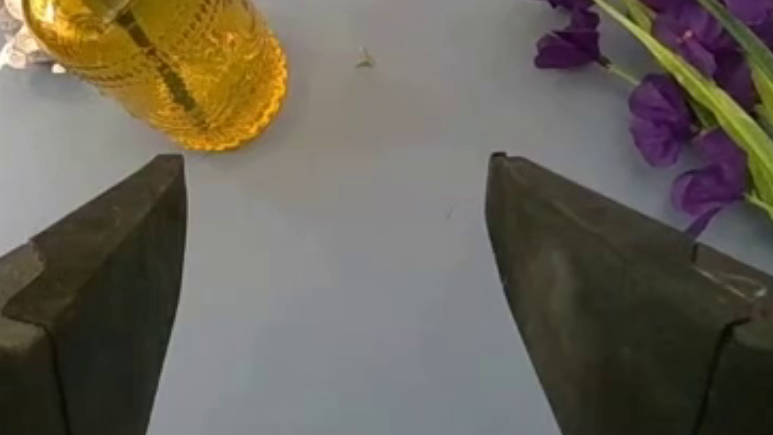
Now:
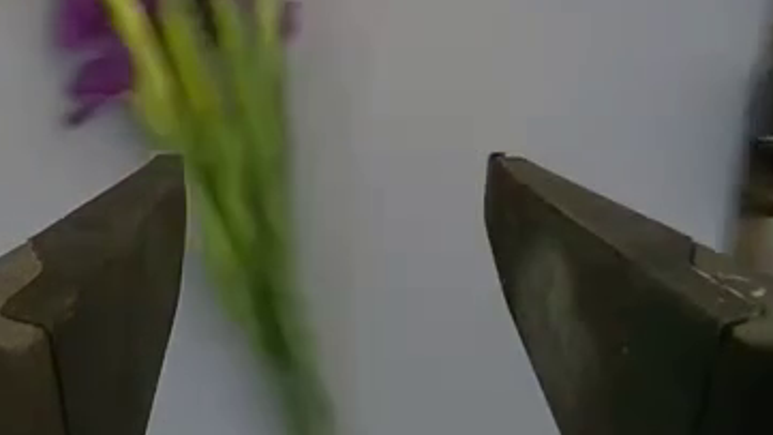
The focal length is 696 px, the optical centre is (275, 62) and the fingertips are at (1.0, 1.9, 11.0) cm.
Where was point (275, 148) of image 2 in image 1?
out of view
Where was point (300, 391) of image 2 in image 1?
out of view
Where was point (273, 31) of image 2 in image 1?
out of view
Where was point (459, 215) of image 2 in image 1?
out of view
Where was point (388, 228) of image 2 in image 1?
out of view
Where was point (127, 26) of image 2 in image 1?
[729, 122]
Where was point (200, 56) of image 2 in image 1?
out of view
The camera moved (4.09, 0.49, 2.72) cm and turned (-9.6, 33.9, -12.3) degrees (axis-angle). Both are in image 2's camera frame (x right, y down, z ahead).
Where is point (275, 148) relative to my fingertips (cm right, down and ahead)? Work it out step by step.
Same point in image 1: out of view, so can't triangulate
Depth by eye ≈ 23.1 cm
Right of the camera = (x - centre x) * depth / focal length = (275 - 275) * 23.1 / 696 = 0.0 cm
Down from the camera = (y - centre y) * depth / focal length = (148 - 62) * 23.1 / 696 = 2.9 cm
Offset = (right, down, depth) - fingertips = (0.0, 2.9, 23.1) - (1.0, 1.9, 11.0) = (-1.0, 1.0, 12.1) cm
Between the fingers? no
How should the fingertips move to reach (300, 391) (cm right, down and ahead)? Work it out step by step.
Same point in image 1: out of view, so can't triangulate
Depth by eye ≈ 22.9 cm
Right of the camera = (x - centre x) * depth / focal length = (300 - 275) * 22.9 / 696 = 0.8 cm
Down from the camera = (y - centre y) * depth / focal length = (391 - 62) * 22.9 / 696 = 10.8 cm
Offset = (right, down, depth) - fingertips = (0.8, 10.8, 22.9) - (1.0, 1.9, 11.0) = (-0.2, 8.9, 11.9) cm
Between the fingers? no
